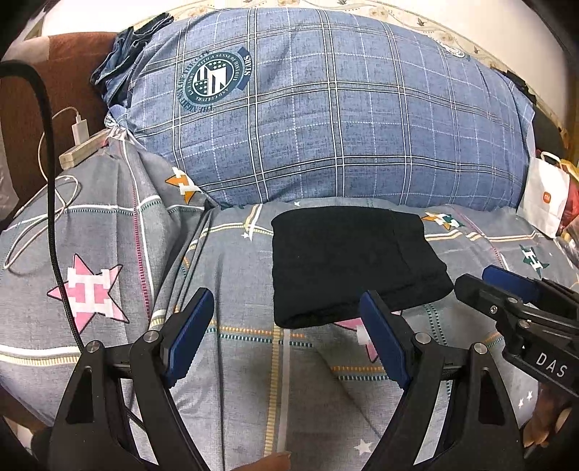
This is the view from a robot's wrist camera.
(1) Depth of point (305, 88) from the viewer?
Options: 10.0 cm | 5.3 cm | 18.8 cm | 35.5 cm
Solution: 35.5 cm
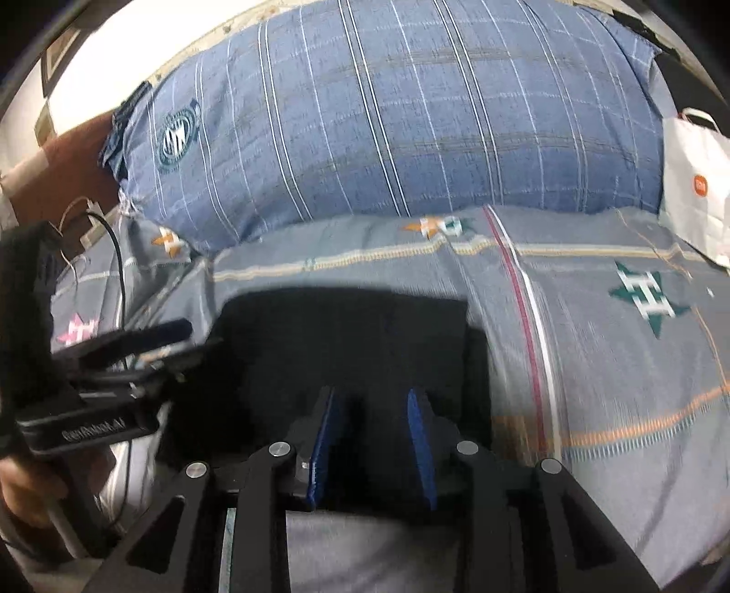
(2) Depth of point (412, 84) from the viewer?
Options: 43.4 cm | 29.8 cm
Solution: 29.8 cm
